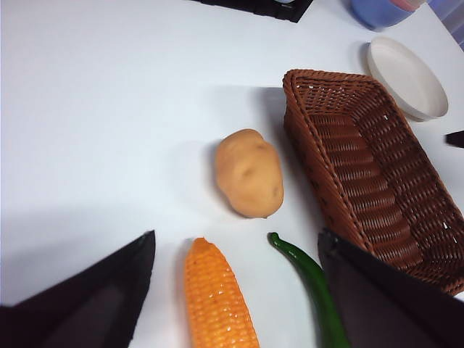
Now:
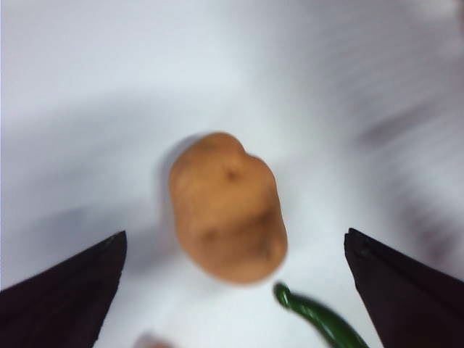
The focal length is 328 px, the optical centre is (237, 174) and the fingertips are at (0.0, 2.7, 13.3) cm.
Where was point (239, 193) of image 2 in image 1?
[263, 155]
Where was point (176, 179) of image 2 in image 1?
[225, 146]
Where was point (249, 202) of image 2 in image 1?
[268, 160]
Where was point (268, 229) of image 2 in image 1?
[277, 179]
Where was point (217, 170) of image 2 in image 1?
[251, 142]
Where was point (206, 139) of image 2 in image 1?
[244, 129]
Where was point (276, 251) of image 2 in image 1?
[279, 194]
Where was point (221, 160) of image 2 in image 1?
[253, 138]
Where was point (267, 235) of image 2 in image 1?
[276, 183]
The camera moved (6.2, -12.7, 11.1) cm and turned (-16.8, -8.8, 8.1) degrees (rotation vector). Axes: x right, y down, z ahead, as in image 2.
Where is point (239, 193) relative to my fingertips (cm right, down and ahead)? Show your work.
Match in image 1: (263, 155)
Lens distortion: small
Corrected for the turn = (263, 155) rotated by (16.8, 8.8, -8.1) degrees = (308, 45)
Disparity in y = 45 - 193 = -148 px
Pixels from centre = 45 - 174 = -129 px
Depth = (focal length * move down - pixels from centre * move ahead) / disparity = (328 * (-12.7) - (-129) * 11.1) / (-148) = (-4165.6 - (-1431.9)) / (-148) = -2733.7 / (-148) = 18.5 cm
Right of the camera = (x - centre x) * depth / focal length = (239 - 237) * 18.5 / 328 = 0.1 cm
Down from the camera = (y - centre y) * depth / focal length = (193 - 174) * 18.5 / 328 = 1.1 cm
Offset = (right, down, depth) - fingertips = (0.1, 1.1, 18.5) - (0.0, 2.7, 13.3) = (0.1, -1.6, 5.2) cm
Would the fingertips close on that exact spot? no
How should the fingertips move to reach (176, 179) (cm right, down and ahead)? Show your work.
Match in image 1: (225, 146)
Lens distortion: small
Corrected for the turn = (225, 146) rotated by (16.8, 8.8, -8.1) degrees = (265, 42)
Disparity in y = 42 - 179 = -137 px
Pixels from centre = 42 - 174 = -132 px
Depth = (focal length * move down - pixels from centre * move ahead) / disparity = (328 * (-12.7) - (-132) * 11.1) / (-137) = (-4165.6 - (-1465.2)) / (-137) = -2700.4 / (-137) = 19.7 cm
Right of the camera = (x - centre x) * depth / focal length = (176 - 237) * 19.7 / 328 = -3.7 cm
Down from the camera = (y - centre y) * depth / focal length = (179 - 174) * 19.7 / 328 = 0.3 cm
Offset = (right, down, depth) - fingertips = (-3.7, 0.3, 19.7) - (0.0, 2.7, 13.3) = (-3.7, -2.4, 6.4) cm
Would the fingertips close on that exact spot? no
